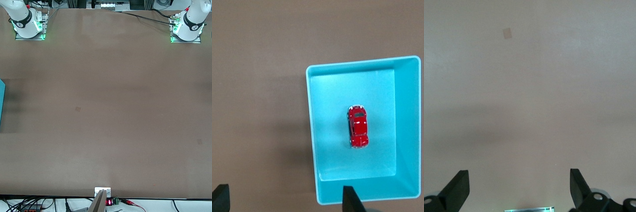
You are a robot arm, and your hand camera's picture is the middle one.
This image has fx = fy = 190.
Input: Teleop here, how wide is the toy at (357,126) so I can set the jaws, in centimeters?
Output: 4.4
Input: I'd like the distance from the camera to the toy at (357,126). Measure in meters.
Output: 0.483
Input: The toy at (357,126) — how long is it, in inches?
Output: 4.3
